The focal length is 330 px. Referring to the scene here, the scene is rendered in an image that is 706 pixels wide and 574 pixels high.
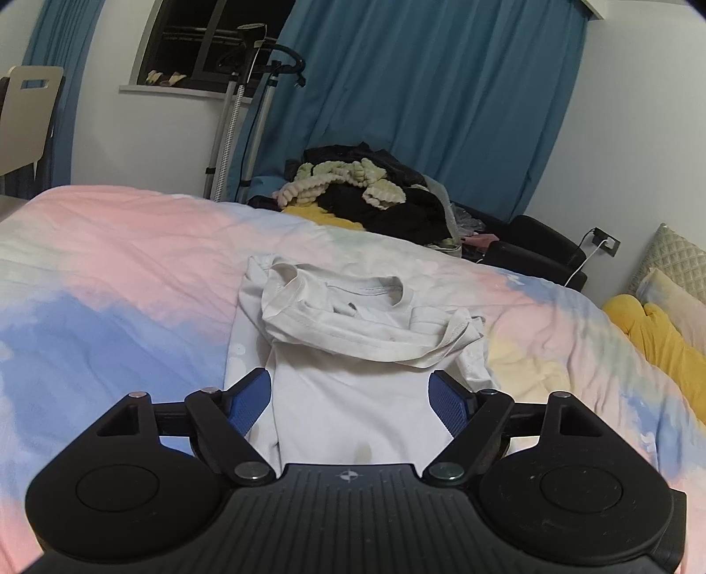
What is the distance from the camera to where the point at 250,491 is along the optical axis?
0.051 meters

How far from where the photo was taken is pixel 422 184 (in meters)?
1.408

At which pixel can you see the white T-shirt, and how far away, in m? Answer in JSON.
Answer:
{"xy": [353, 398], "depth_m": 0.252}

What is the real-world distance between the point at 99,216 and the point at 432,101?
1.573 m

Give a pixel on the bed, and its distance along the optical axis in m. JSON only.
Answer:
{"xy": [110, 308], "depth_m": 0.266}

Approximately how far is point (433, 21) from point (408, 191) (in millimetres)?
943

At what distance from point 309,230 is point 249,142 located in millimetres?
749

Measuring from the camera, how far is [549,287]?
0.817 m

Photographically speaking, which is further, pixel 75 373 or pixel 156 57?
pixel 156 57

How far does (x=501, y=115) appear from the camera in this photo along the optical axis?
4.937ft

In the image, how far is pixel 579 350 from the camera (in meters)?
0.548

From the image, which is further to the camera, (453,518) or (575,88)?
(575,88)

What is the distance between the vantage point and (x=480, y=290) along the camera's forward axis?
24.33 inches

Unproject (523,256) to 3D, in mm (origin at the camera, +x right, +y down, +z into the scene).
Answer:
(673, -150, 1144)

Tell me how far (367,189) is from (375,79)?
61.5 cm

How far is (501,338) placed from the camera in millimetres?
489

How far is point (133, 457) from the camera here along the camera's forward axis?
0.054m

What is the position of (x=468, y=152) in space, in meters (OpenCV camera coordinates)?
(0.655, -0.780, 1.607)

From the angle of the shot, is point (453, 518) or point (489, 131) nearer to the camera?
point (453, 518)
